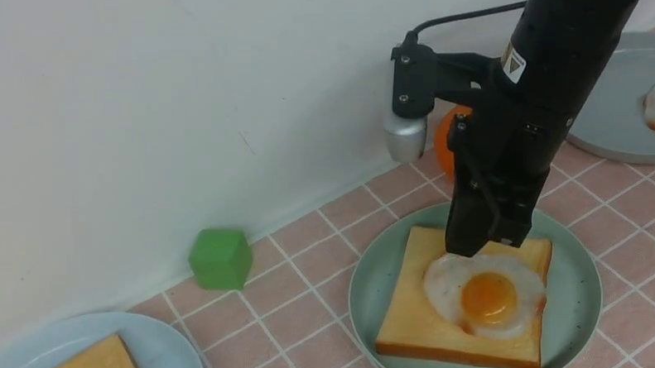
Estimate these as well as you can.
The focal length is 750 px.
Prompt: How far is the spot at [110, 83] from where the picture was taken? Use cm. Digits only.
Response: 51.8

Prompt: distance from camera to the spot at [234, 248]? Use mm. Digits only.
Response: 602

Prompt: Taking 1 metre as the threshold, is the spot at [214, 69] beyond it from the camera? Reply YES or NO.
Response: NO

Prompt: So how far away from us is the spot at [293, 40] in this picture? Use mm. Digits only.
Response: 572

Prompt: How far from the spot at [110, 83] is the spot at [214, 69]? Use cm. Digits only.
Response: 7.3

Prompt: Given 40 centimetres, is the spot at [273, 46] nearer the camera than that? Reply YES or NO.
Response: NO

